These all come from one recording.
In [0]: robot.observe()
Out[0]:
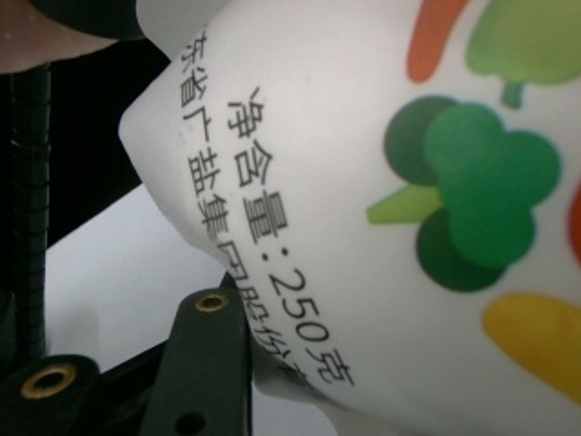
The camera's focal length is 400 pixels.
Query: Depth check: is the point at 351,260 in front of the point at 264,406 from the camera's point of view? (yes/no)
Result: Yes.
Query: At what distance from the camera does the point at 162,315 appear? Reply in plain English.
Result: The depth of the point at 162,315 is 0.232 m.
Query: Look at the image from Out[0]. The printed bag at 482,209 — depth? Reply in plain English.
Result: Measured from the camera, the printed bag at 482,209 is 0.048 m away.
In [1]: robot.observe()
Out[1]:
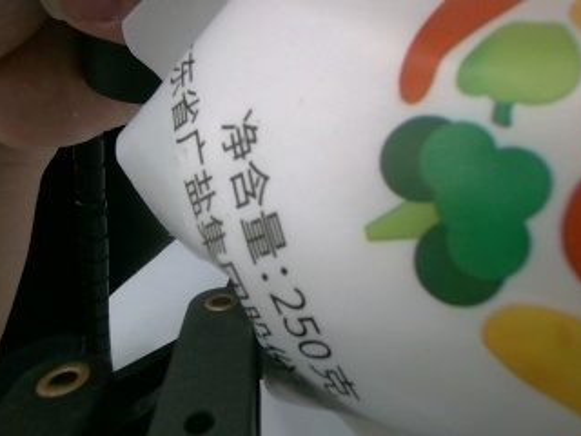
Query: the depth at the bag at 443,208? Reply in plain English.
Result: The camera sees the bag at 443,208 at a depth of 0.053 m.
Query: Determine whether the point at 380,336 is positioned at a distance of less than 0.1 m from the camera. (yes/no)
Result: Yes.
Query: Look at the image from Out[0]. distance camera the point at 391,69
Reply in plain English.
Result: The range from the camera to the point at 391,69 is 0.053 m.
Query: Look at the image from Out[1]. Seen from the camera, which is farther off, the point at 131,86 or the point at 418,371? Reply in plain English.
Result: Measured from the camera, the farther of the point at 131,86 and the point at 418,371 is the point at 131,86.
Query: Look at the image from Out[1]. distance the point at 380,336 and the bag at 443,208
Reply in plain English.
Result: Between the point at 380,336 and the bag at 443,208, the distance is 0.024 m.
